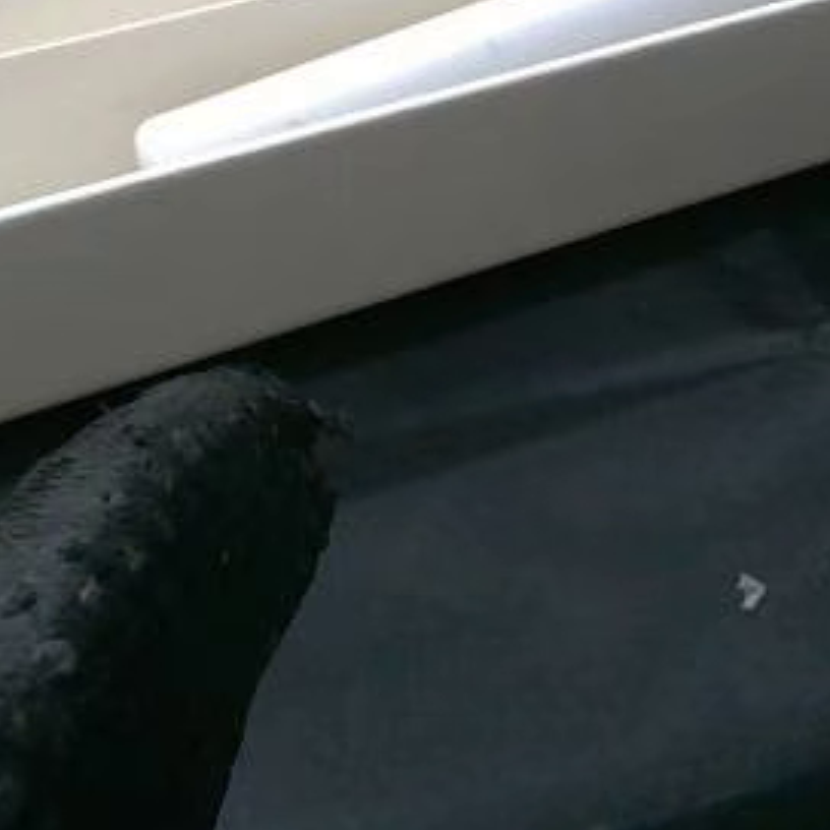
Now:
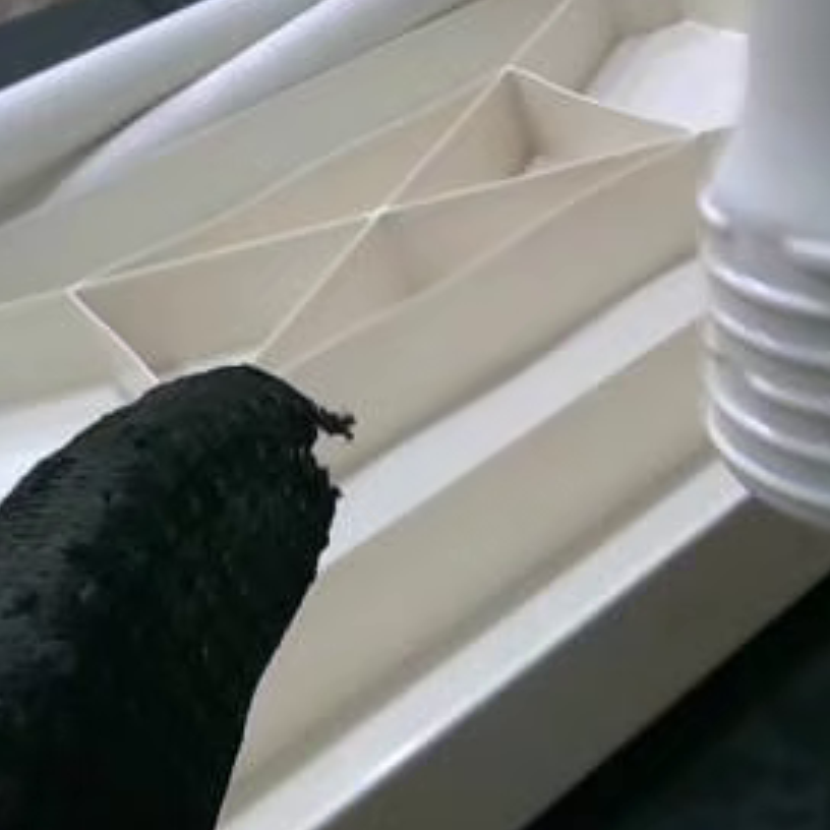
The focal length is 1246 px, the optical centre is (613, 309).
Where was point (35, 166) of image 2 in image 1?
out of view
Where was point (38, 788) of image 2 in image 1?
on the gripper
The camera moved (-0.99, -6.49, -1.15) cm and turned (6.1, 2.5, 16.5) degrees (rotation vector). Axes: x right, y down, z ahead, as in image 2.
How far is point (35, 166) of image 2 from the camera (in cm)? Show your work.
In image 1: out of view, so can't triangulate
Depth by eye: about 38.7 cm
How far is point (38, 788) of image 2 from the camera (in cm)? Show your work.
In image 1: it moves with the camera, so can't triangulate
Depth by eye: about 6.0 cm
